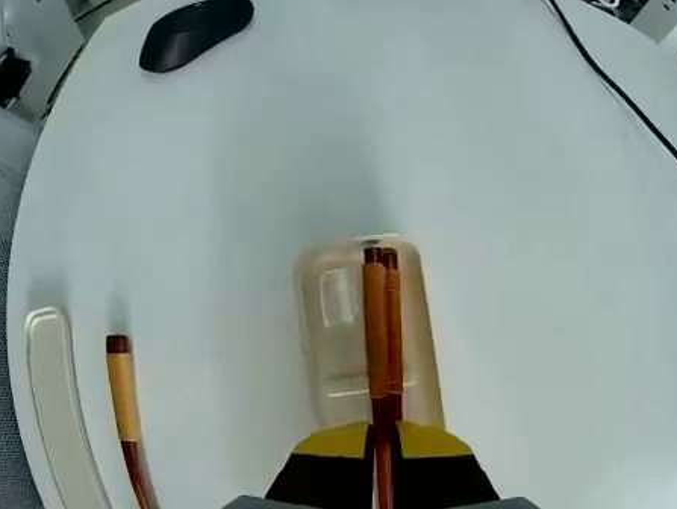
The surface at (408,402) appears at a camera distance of 5.0 inches.
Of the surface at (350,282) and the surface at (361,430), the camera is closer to the surface at (361,430).
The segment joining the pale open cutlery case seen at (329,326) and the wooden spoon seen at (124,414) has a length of 4.9 inches.
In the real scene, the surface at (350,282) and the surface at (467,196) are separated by 3.2 inches, point to point.
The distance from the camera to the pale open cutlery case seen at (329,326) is 5.6 inches.
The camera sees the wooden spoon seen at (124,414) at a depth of 5.0 inches.
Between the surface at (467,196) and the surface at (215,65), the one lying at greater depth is the surface at (215,65).
